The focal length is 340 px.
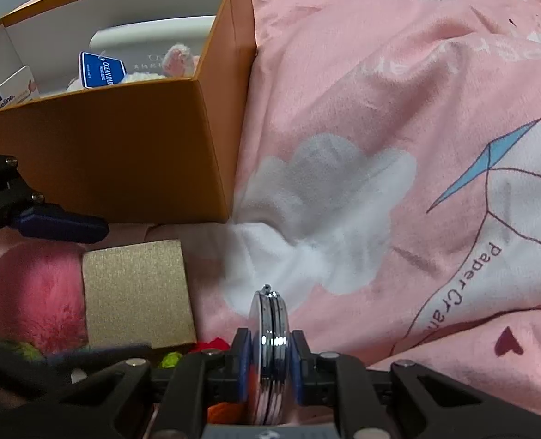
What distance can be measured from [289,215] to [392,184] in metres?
0.067

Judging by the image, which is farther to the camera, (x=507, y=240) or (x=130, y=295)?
(x=130, y=295)

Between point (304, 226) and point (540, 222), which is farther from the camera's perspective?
point (304, 226)

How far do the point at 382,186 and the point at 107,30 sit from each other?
31.1 cm

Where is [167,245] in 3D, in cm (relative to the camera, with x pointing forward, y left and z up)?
(18.2, 5.6, -1.4)

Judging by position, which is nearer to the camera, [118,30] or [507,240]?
[507,240]

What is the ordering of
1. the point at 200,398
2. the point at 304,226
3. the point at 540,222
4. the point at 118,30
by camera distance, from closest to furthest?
the point at 200,398 → the point at 540,222 → the point at 304,226 → the point at 118,30

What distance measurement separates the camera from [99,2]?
274 millimetres

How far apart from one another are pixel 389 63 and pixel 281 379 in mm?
177

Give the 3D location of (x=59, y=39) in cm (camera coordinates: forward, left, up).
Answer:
(30.4, 23.9, 21.5)

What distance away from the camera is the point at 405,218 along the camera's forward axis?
0.505 feet

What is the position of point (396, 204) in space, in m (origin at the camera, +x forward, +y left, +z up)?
(0.163, -0.062, 0.008)

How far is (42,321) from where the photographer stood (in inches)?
5.61

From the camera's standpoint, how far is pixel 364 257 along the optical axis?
0.172 meters

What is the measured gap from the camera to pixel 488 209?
0.118 metres

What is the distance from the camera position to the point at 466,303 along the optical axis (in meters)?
0.107

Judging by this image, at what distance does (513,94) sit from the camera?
0.127m

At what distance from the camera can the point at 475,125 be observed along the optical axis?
13.7 centimetres

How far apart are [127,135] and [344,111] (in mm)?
118

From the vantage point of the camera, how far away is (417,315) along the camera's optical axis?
122 millimetres

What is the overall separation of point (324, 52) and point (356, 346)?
21.4 cm

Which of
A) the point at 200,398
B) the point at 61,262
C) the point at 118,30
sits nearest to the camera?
the point at 200,398
